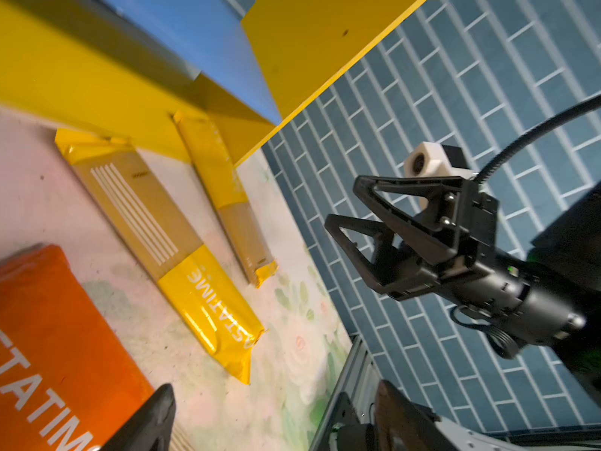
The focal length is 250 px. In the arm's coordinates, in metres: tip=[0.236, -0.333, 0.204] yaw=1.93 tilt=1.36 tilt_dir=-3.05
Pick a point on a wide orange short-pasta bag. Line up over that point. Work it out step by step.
Wide orange short-pasta bag: at (33, 379)
Going straight down, the gripper lands at: (95, 442)
Gap right in the picture ≈ -0.045 m
Gap up in the picture ≈ 0.024 m
Picture right, in the arm's axes = (cos(yaw), sin(yaw)) = (cos(1.93), sin(1.93)) = (-0.352, 0.936)
Picture up, in the arm's axes = (-sin(yaw), cos(yaw)) = (-0.936, -0.352)
Move = gap right × picture right + gap up × picture up = -0.045 × (-0.352, 0.936) + 0.024 × (-0.936, -0.352) = (-0.007, -0.051) m
New position = tip + move = (0.236, -0.333) + (-0.007, -0.051) = (0.229, -0.384) m
Length of the move = √((-0.007)² + (-0.051)²) = 0.051 m
Lined up to begin with (within 0.02 m)? 0.051 ≥ 0.02, so no
